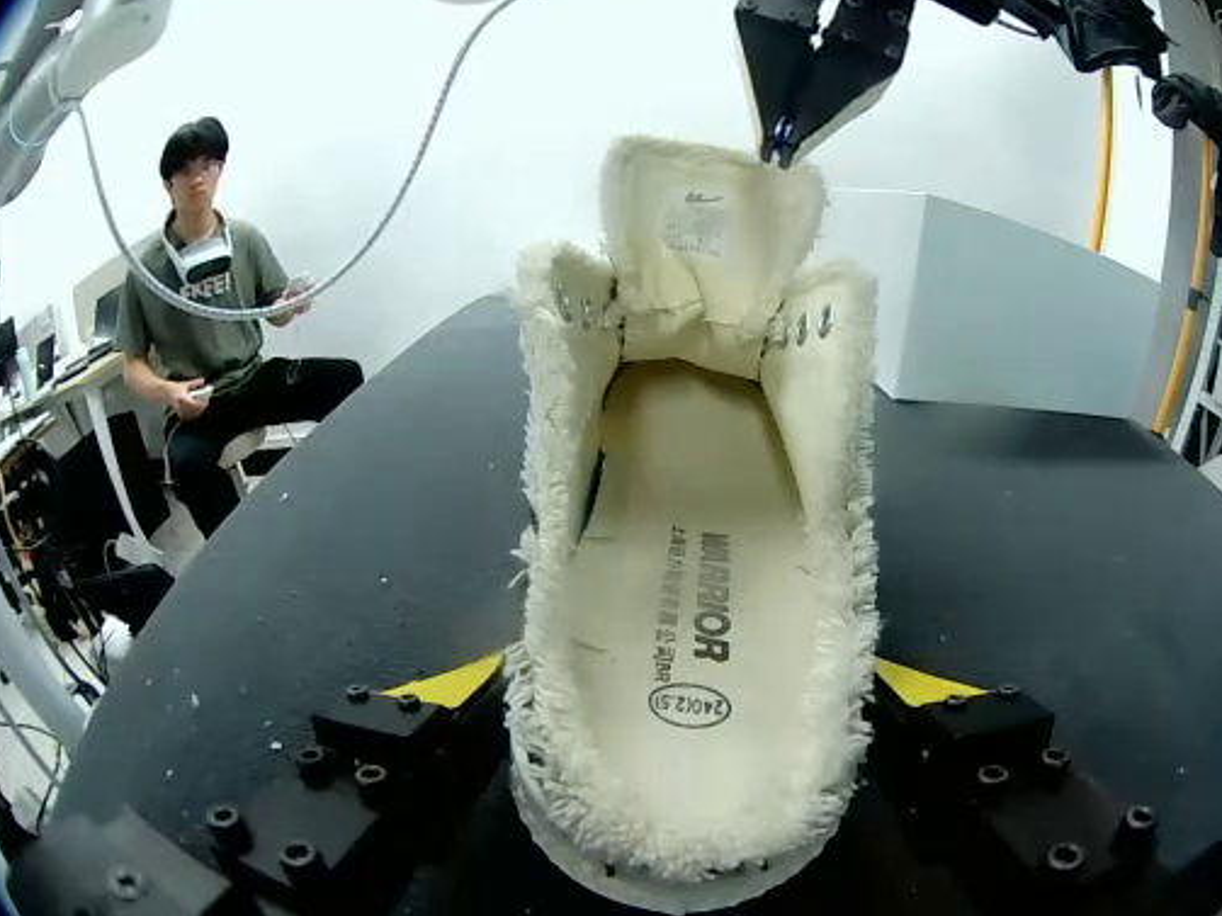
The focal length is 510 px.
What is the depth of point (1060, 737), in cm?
10.8
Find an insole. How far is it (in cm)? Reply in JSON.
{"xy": [693, 611], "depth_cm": 12.3}
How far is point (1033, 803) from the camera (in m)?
0.052
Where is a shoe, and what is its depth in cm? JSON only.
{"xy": [693, 662], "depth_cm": 11.0}
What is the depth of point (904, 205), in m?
0.277
